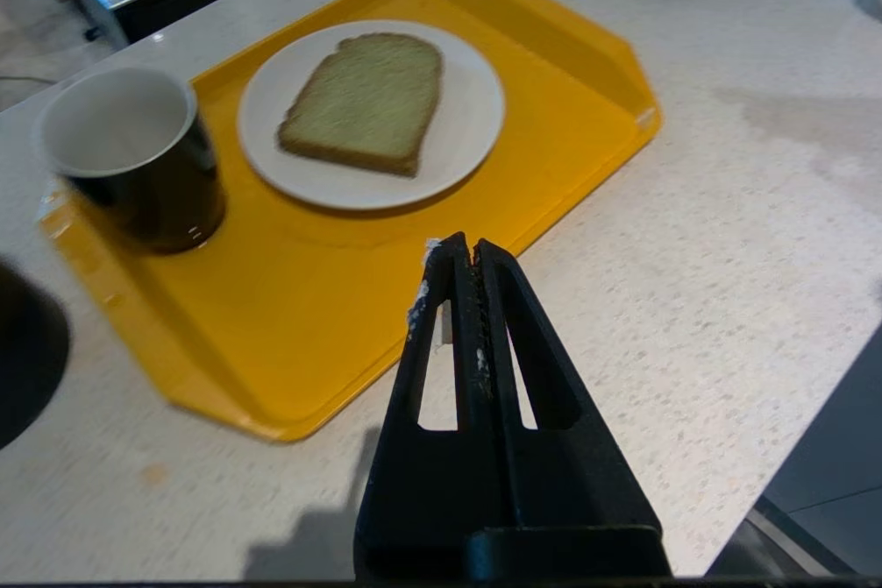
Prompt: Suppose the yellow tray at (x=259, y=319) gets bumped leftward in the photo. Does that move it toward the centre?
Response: no

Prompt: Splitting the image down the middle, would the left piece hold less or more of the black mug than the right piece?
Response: more

